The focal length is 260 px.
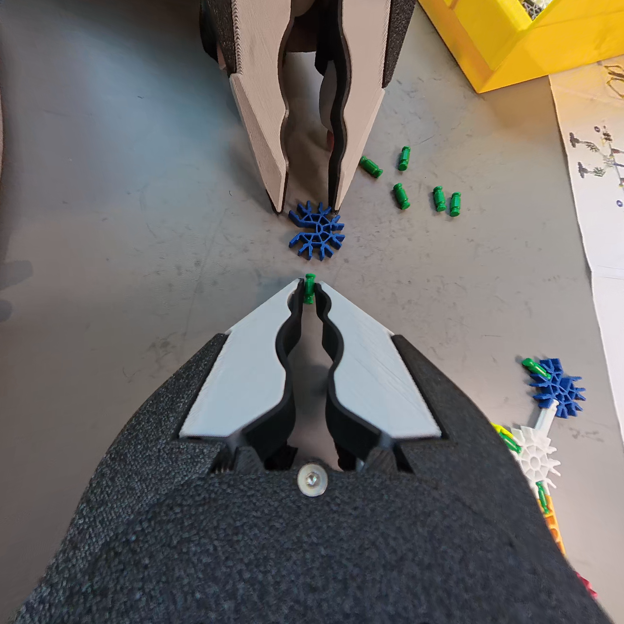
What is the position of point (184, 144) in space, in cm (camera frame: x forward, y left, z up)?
(16.2, 7.9, 10.4)

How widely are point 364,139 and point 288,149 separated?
0.182ft

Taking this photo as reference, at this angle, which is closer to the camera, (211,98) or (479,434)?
(479,434)

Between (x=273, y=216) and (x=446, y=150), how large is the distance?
150mm

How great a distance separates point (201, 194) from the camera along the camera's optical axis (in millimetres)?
158

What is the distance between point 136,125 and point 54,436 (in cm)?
17.4

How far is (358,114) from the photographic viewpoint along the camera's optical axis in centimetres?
13.8

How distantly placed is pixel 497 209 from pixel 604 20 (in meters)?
0.166

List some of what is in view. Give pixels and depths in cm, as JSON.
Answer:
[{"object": "short green rod", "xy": [308, 289], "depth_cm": 14.8}, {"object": "yellow bin", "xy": [500, 44], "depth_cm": 18.3}, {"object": "printed sheet", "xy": [601, 169], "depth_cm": 23.7}]

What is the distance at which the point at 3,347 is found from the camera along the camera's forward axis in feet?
0.400

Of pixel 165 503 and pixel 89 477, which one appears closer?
pixel 165 503

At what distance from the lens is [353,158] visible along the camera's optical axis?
0.149 meters

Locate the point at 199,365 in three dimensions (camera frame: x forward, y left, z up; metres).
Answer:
(0.083, 0.036, -0.017)

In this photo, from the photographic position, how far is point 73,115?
15.2 centimetres

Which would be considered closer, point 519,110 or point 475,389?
point 475,389

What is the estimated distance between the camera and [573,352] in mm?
187

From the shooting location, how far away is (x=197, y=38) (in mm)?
180

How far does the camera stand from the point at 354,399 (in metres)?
0.073
